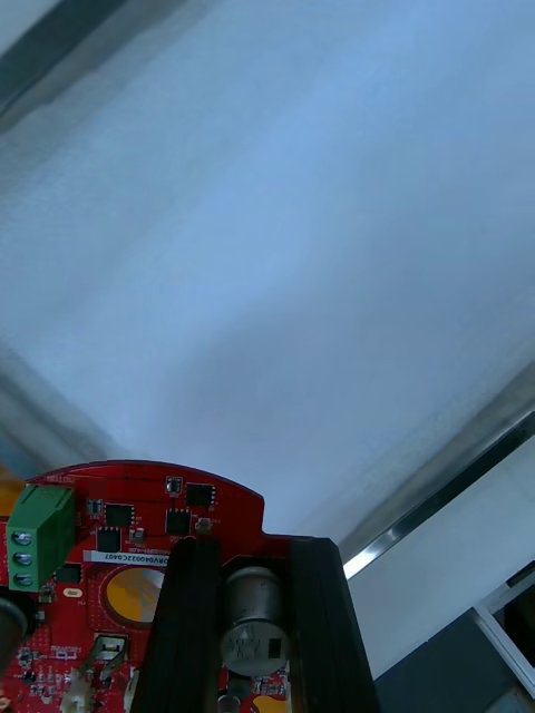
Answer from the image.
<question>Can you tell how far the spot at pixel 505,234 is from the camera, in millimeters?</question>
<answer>211</answer>
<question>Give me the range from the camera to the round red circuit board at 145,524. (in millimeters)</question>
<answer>105</answer>
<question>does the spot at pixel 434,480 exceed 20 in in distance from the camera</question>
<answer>Nope</answer>
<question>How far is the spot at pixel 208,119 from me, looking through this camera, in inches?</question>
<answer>7.0</answer>
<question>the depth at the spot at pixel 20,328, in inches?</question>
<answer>7.4</answer>
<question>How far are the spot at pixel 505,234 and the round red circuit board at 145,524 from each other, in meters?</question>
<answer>0.207</answer>
